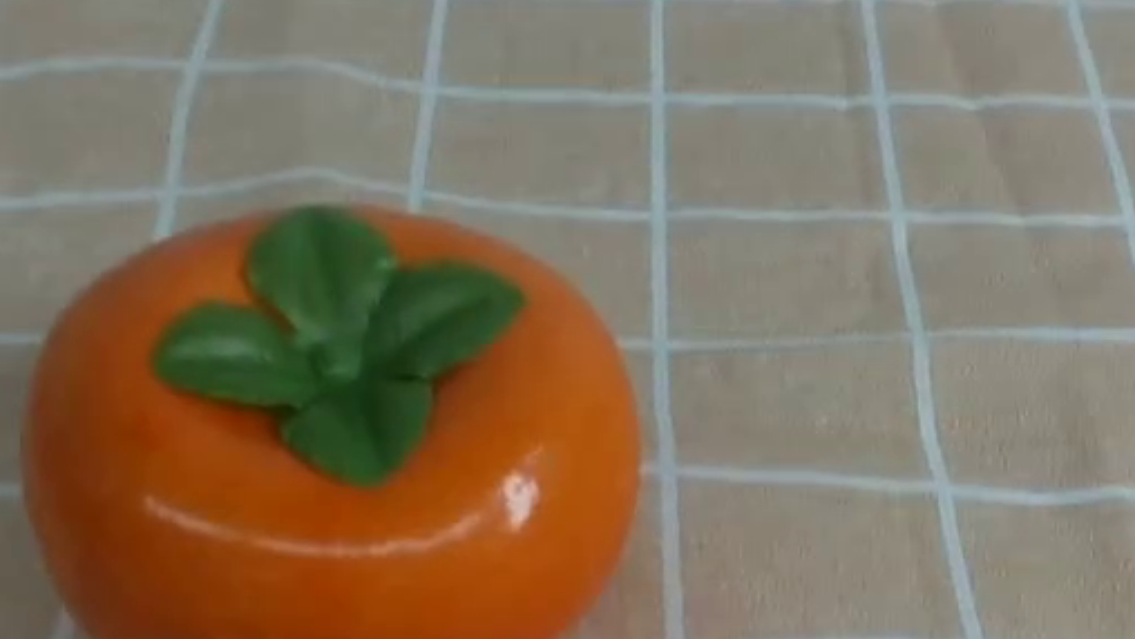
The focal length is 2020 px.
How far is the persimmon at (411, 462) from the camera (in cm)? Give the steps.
Physical span ≈ 8.6 cm
Edges: (23, 462), (640, 462)
Apparent span = 640 − 23 = 617 px
Depth = focal length × physical span ÷ apparent span = 2020 × 8.6 ÷ 617 = 28.2 cm
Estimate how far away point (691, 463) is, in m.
0.353
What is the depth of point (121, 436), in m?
0.275
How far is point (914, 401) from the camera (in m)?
0.369
